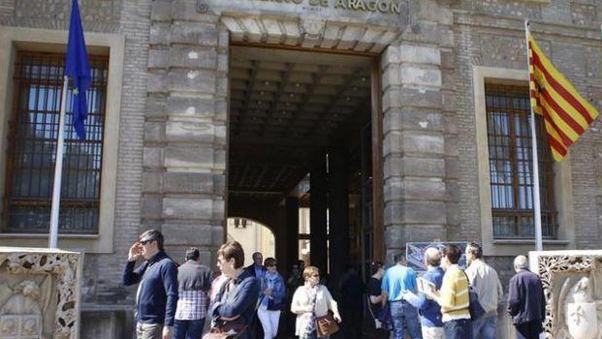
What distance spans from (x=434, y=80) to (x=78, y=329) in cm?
800

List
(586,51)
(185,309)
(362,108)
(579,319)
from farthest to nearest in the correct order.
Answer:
(362,108) > (586,51) > (579,319) > (185,309)

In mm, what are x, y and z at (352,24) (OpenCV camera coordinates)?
(1029, -2884, 12019)

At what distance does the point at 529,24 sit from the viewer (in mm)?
13032

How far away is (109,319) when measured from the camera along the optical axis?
8754mm

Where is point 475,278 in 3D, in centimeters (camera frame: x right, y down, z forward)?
(234, 146, 792)

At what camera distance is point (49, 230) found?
34.7 ft

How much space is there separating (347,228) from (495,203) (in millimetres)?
7409

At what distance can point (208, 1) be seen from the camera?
37.8 feet

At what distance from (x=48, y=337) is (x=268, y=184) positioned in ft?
68.8

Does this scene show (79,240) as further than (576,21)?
No

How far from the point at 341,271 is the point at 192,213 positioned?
897cm

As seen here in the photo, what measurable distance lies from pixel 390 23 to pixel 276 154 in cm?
1150

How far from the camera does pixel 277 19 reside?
38.6 feet

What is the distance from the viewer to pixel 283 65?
14.4m

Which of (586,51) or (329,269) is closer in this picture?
(586,51)

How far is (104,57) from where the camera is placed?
11862 mm

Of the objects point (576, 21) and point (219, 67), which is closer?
point (219, 67)

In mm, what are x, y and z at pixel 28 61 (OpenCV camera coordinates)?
(-5135, -2037, 11731)

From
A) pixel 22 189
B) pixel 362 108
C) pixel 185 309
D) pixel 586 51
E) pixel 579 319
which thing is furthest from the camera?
pixel 362 108

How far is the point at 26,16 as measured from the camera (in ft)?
37.5

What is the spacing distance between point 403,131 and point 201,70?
4059 millimetres

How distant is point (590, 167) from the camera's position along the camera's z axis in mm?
12744
